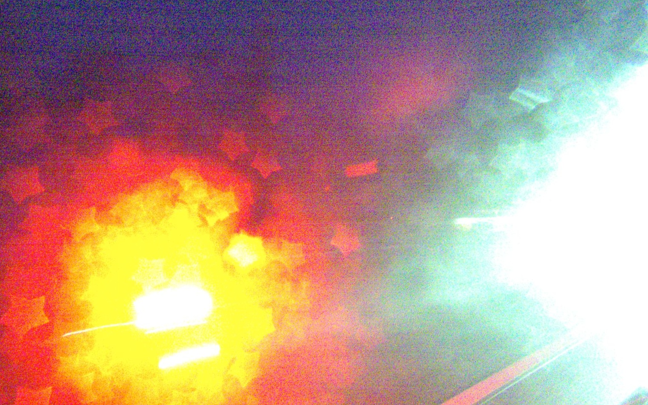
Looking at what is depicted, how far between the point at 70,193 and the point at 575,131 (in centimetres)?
5592

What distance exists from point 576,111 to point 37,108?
48383 millimetres

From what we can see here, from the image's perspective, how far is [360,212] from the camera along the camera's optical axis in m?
32.6

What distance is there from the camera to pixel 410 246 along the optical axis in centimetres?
1486

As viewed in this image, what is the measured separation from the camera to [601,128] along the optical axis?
170 feet

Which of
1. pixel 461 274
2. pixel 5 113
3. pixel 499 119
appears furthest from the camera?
pixel 499 119

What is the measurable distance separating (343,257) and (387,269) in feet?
7.72

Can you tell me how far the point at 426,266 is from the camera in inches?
403

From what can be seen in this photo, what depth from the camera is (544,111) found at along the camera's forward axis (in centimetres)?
4770

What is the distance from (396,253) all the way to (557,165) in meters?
44.0

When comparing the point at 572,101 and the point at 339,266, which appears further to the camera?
the point at 572,101

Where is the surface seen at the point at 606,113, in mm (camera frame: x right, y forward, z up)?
(34558, 55192, 10516)

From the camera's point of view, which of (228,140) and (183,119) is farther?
(183,119)

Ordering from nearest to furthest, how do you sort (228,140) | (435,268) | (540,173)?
(435,268) → (228,140) → (540,173)

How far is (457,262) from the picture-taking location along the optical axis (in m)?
11.1

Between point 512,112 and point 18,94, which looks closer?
point 18,94

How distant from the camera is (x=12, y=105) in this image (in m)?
20.8

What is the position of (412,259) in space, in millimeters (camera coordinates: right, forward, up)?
(2362, 11663, -1486)

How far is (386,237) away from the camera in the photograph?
1974cm

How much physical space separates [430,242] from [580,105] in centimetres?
3772

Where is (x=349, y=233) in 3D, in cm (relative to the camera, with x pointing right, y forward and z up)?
(141, 2425, -170)

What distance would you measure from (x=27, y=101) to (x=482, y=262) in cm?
2055

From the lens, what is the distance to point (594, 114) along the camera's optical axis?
179 feet
